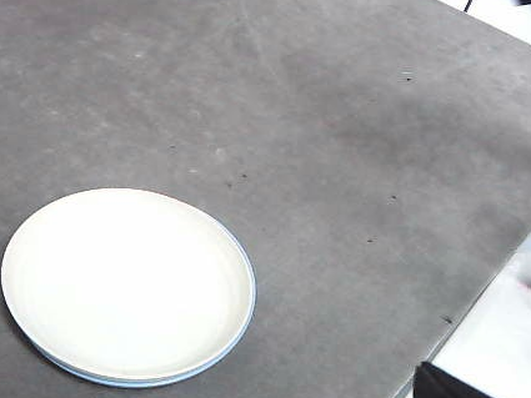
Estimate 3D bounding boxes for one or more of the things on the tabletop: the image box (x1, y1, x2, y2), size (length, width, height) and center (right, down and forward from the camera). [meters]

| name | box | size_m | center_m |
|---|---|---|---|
| white plate | [1, 188, 255, 387] | [0.211, 0.191, 0.016] | [-0.117, 0.068, 0.476] |

